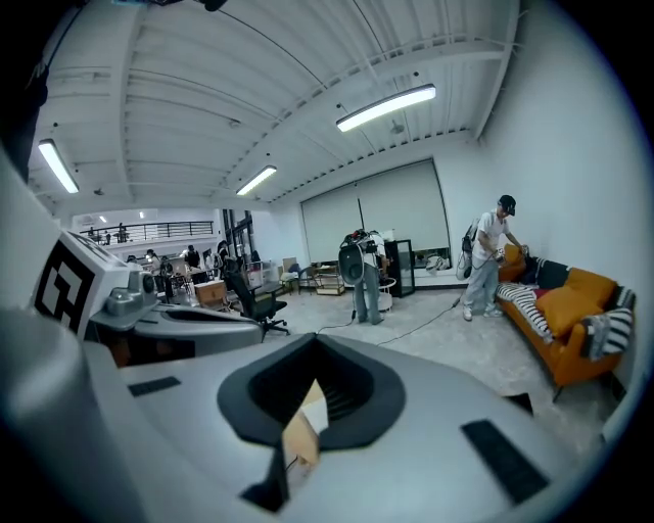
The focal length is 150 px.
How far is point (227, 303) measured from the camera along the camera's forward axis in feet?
11.269

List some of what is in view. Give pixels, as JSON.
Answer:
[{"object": "bag", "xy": [315, 410]}]

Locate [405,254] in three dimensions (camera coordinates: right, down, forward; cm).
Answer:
(158.8, -11.1, 261.1)

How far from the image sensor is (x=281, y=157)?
2462 millimetres

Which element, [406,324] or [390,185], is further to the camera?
[390,185]

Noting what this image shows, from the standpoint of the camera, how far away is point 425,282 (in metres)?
2.588

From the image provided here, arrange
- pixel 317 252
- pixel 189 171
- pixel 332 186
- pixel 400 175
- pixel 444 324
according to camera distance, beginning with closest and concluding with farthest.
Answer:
pixel 444 324 < pixel 189 171 < pixel 400 175 < pixel 332 186 < pixel 317 252

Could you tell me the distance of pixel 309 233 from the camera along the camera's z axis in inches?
167.76

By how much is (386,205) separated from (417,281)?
166.0 cm

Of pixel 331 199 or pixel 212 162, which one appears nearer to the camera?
pixel 212 162

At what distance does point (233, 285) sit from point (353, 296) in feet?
7.529

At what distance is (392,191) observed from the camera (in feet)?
9.345

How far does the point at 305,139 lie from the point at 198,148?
1.634 m

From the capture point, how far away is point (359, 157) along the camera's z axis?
281.6 centimetres

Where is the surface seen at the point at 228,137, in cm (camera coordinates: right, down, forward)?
(-126.5, -173.3, 162.3)

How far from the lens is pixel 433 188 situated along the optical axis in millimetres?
2385

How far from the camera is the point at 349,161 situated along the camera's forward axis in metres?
2.956

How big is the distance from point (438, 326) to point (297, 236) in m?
3.826
